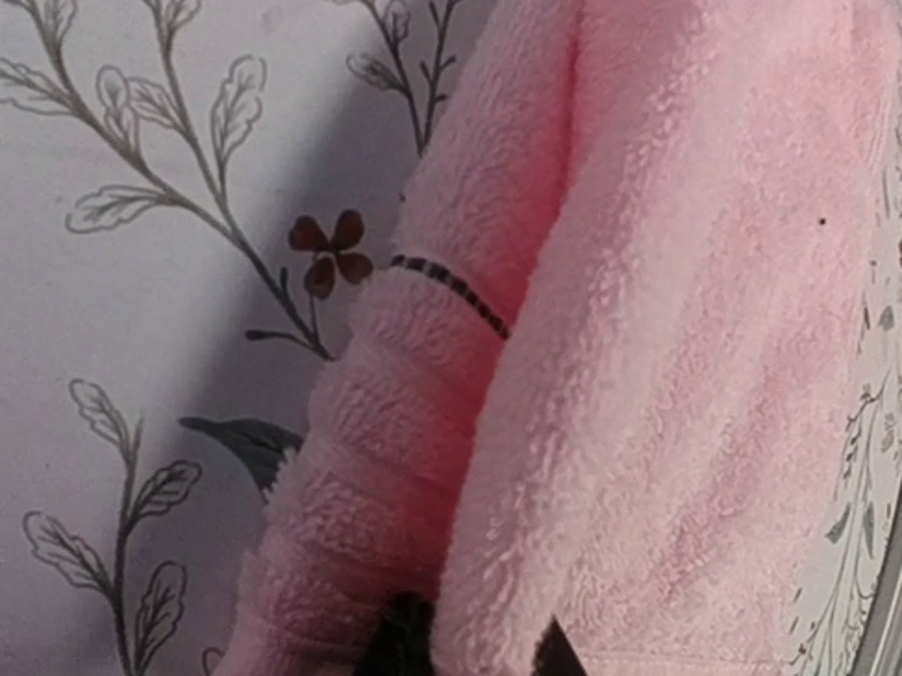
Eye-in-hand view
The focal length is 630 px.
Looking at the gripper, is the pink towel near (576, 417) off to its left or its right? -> right
